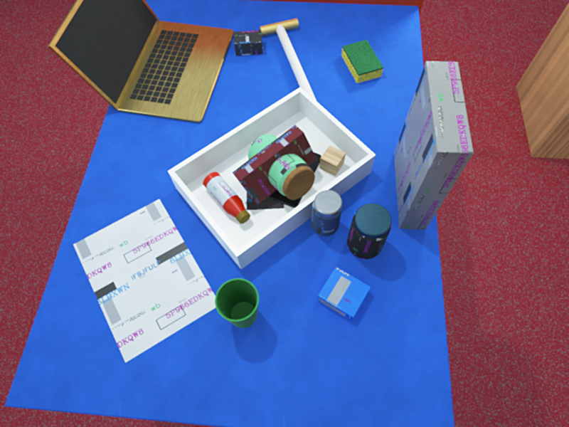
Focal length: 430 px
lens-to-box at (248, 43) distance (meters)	1.170
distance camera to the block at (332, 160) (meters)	0.982
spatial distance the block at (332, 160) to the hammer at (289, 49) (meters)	0.394
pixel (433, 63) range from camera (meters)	0.780
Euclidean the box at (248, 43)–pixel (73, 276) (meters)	0.739
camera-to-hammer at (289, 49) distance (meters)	1.178
